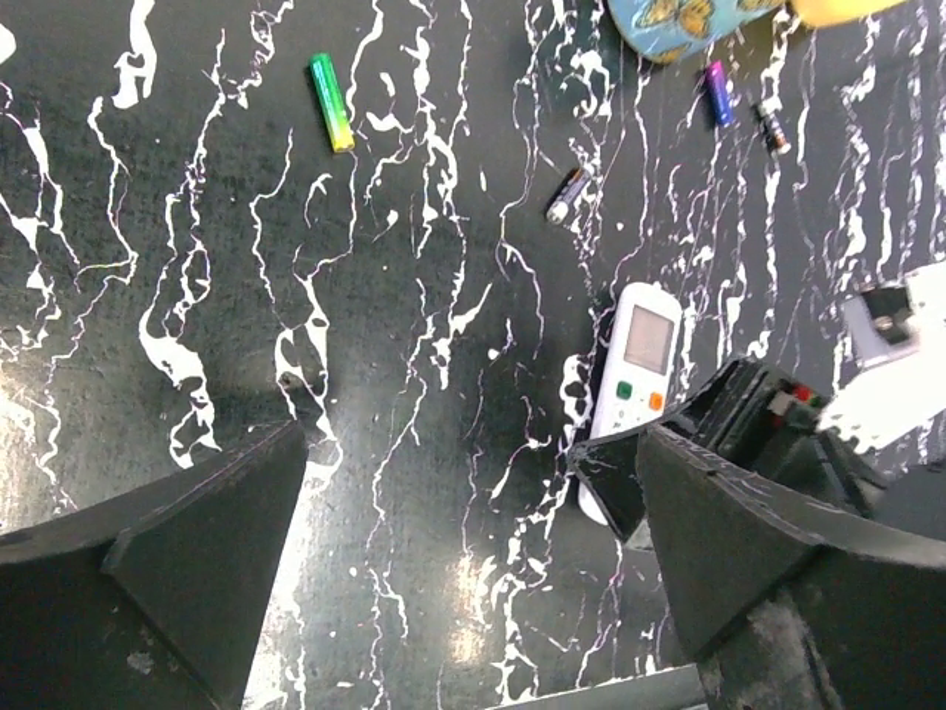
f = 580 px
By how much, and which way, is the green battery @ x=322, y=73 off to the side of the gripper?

Best guess: 2.8 inches to the left.

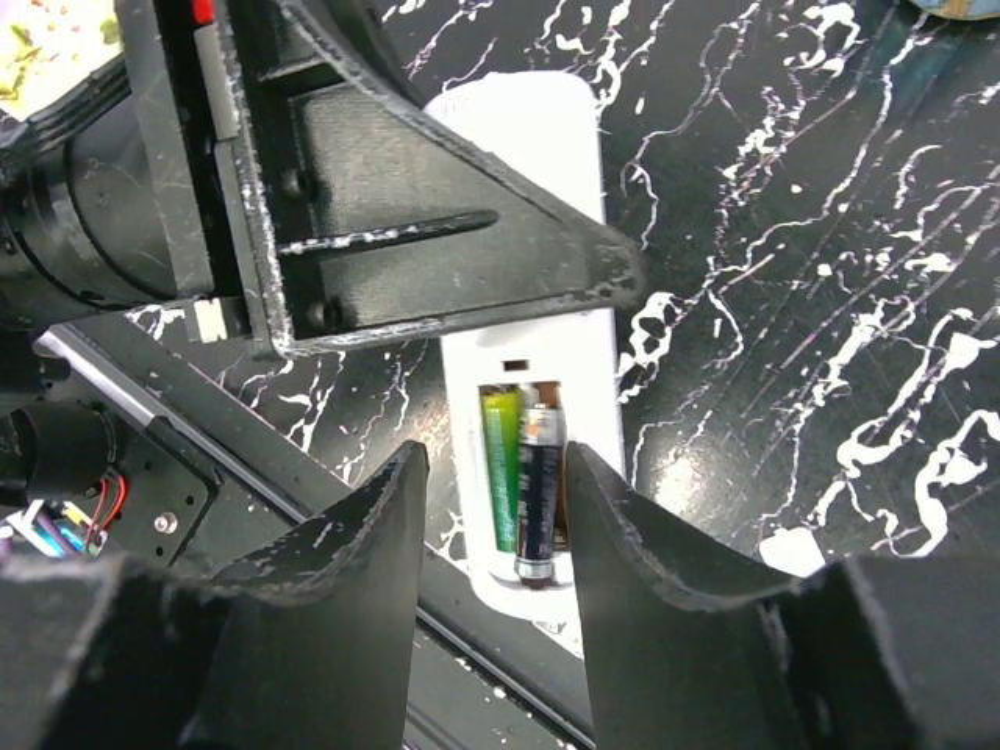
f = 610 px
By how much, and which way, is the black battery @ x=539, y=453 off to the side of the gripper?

Best guess: 0.4 inches to the right.

